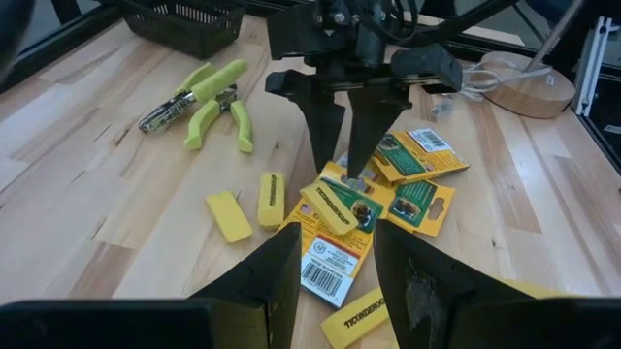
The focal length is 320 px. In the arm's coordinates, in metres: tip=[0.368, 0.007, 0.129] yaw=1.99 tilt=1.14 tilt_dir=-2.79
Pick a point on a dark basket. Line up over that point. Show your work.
Dark basket: pixel (192, 25)
Going straight down, the gripper lands: below the image
Gap right in the image ≈ -0.153 m
Gap up in the image ≈ 0.350 m
Image right, in the arm's axes = (cos(yaw), sin(yaw)) = (cos(1.99), sin(1.99)) = (-0.407, 0.913)
Image up, in the arm's axes = (-sin(yaw), cos(yaw)) = (-0.913, -0.407)
Move = gap right * image right + gap up * image up = -0.153 * (-0.407, 0.913) + 0.350 * (-0.913, -0.407) = (-0.257, -0.282) m
Goal = tip + move = (0.368, 0.007) + (-0.257, -0.282) = (0.111, -0.275) m
Length of the move = sqrt((-0.257)^2 + (-0.282)^2) = 0.382 m
Lined up before the move (within 0.02 m)? 0.382 >= 0.02, so no
